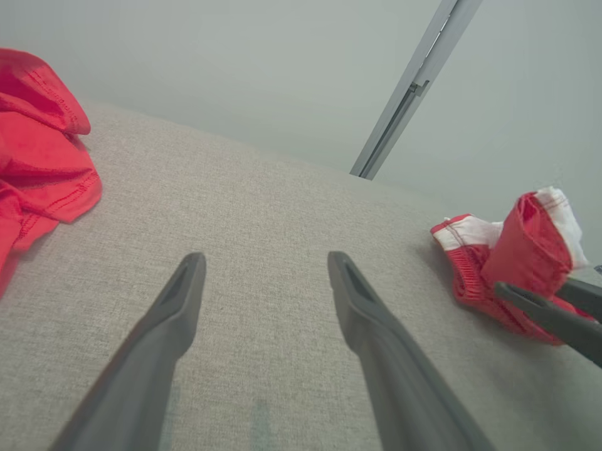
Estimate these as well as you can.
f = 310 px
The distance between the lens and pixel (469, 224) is 29.7 centimeters.
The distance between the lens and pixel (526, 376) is 24.4 centimeters.
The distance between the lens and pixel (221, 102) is 64.2 centimeters.
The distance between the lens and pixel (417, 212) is 42.6 centimeters.
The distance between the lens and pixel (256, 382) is 16.2 centimeters.
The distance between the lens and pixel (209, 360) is 16.0 centimeters.
